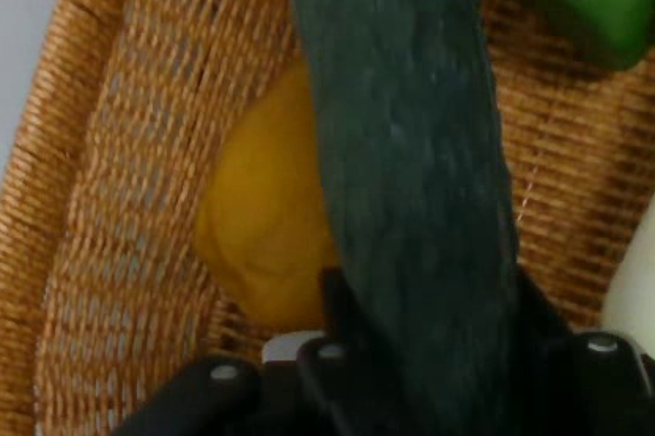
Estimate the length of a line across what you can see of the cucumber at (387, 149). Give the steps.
Actual size ≈ 3.2 cm
Endpoints: (320, 161), (500, 130)
Size in pixels = √((500 − 320)² + (161 − 130)²) = 183 px
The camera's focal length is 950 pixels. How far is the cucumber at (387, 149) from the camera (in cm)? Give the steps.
Distance from the camera = focal length × actual size ÷ size in pixels = 950 × 3.2 ÷ 183 = 16.6 cm
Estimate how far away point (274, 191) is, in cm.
24.7
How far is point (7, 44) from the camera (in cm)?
36.7
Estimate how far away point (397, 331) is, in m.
0.162
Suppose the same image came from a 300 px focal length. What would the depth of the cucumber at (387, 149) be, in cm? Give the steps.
Distance from the camera = focal length × actual size ÷ size in pixels = 300 × 3.2 ÷ 183 = 5.2 cm
